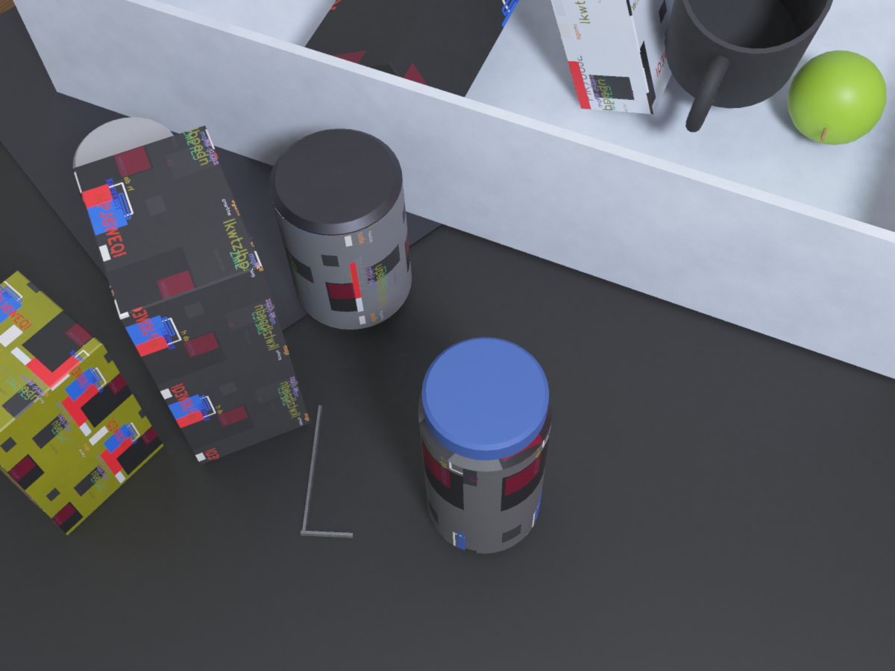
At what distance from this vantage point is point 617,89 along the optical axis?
0.730 metres

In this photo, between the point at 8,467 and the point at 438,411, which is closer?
the point at 438,411

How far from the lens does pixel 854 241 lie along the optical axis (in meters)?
0.570

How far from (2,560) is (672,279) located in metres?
0.422

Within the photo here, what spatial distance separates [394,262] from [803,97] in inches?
11.49

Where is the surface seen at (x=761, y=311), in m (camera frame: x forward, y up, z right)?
(0.653, 0.015, 0.188)

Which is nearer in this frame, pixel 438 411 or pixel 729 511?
pixel 438 411

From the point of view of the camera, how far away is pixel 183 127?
75.3 centimetres

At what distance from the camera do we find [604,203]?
2.067 feet

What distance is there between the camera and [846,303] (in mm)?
614

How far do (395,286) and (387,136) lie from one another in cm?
9.2

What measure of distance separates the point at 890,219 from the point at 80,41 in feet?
1.778

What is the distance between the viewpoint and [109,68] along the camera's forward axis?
0.731 meters

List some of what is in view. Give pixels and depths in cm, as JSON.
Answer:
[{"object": "jar", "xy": [484, 442], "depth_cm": 48.8}, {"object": "can", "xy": [343, 227], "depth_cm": 58.6}]

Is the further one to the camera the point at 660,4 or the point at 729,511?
the point at 660,4

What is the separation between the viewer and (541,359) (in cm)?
66.9

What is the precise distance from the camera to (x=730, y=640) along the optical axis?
1.908 ft

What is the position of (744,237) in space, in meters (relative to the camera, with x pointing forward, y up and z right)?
(0.604, 0.054, 0.164)
